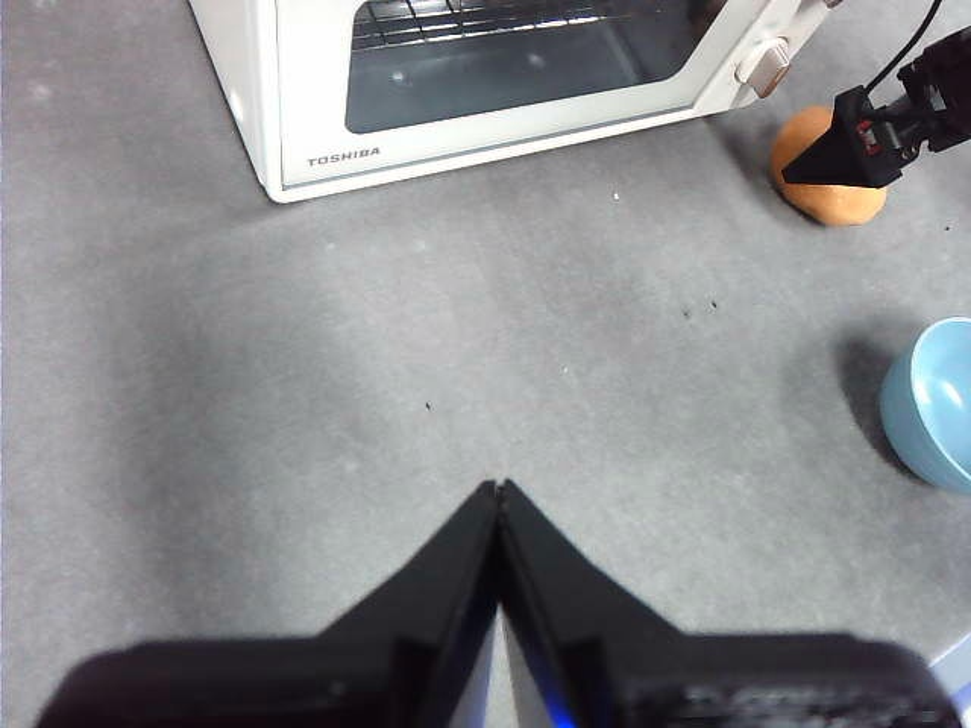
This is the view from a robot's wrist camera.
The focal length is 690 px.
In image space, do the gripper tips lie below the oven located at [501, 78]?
yes
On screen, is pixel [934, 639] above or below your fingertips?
below
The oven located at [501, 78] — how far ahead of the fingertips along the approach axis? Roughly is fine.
40 centimeters
